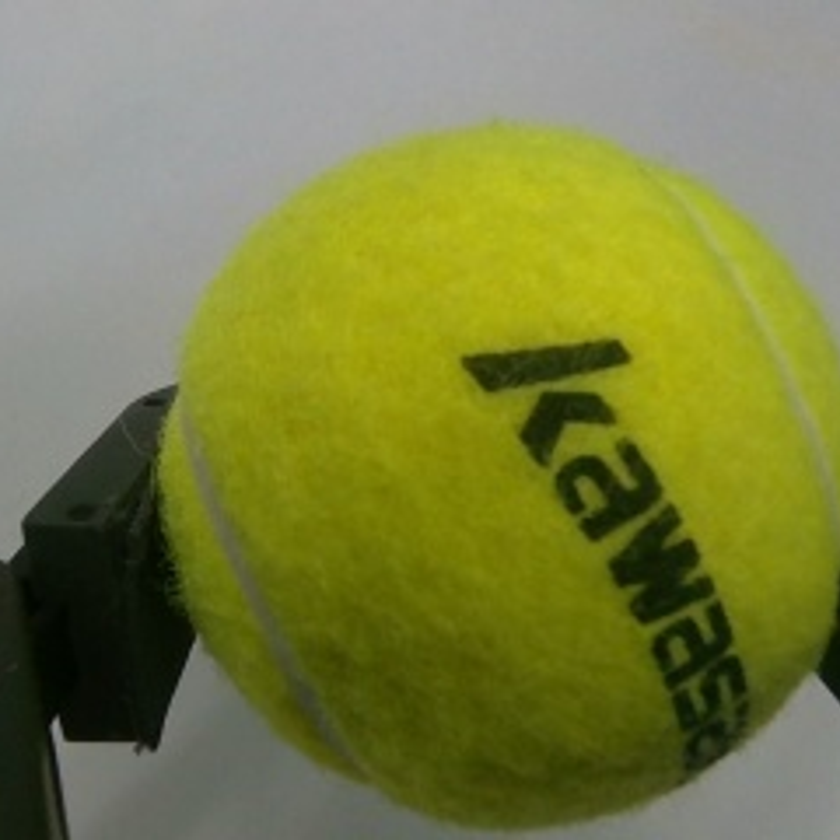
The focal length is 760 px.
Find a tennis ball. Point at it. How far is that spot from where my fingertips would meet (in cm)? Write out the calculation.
Where the fingertips would meet: pixel (463, 433), depth ≈ 11.2 cm
Tennis ball: pixel (512, 463), depth ≈ 4.1 cm
Forward = object depth - fingertip depth = 4.1 - 11.2 = -7.1 cm
Right of the fingertips ≈ -0.4 cm
Down from the fingertips ≈ 0.0 cm
Distance = sqrt(forward^2 + right^2 + down^2) = sqrt((-7.1)^2 + (-0.4)^2 + 0.0^2) = 7.1 cm
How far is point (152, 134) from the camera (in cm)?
19.2
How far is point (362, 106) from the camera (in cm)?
21.1
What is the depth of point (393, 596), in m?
0.043
